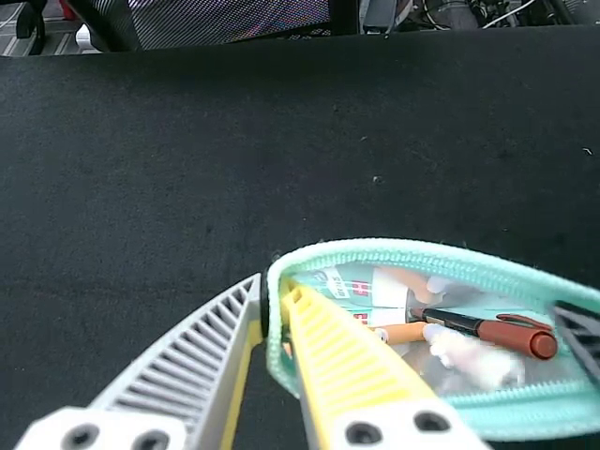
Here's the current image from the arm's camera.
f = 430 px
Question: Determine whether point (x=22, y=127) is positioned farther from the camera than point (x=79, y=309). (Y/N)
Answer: Y

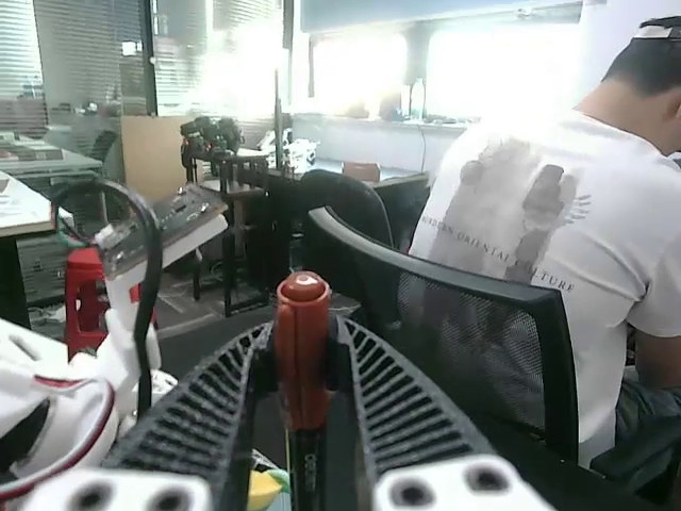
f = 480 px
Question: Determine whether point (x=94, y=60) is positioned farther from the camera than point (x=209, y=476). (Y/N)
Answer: Y

